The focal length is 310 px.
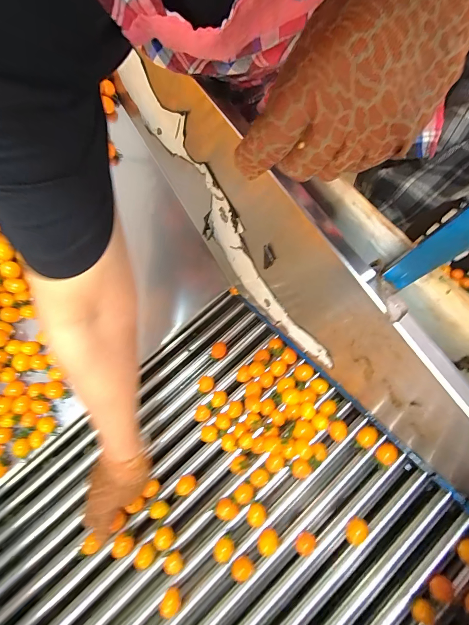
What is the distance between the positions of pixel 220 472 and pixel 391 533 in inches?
9.32

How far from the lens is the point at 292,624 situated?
1.215 feet

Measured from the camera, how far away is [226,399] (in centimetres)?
50.2

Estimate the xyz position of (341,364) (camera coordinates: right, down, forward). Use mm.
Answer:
(146, 71, 417)

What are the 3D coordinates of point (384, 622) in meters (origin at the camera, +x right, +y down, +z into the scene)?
(0.172, 0.356, 0.352)

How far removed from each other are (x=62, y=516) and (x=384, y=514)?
475 millimetres

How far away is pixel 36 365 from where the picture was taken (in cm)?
47.8

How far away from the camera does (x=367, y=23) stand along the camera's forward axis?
12.2cm

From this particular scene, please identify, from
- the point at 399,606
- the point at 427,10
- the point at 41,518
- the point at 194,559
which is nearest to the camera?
the point at 427,10

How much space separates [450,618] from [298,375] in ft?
1.030

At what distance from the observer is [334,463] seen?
1.448 ft

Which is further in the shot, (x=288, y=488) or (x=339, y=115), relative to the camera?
(x=288, y=488)

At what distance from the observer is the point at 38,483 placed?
50.3 centimetres

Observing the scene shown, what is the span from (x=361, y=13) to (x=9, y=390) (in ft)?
1.861

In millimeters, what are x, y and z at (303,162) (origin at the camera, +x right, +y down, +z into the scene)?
(35, -77, 158)

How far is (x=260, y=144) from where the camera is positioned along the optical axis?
0.505ft

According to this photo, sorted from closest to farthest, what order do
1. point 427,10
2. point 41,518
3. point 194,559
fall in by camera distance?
point 427,10, point 194,559, point 41,518

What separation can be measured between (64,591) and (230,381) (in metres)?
0.368

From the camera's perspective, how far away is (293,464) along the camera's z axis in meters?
0.433

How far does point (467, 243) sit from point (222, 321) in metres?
0.406

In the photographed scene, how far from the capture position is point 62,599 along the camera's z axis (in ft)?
1.380

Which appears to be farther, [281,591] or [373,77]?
[281,591]
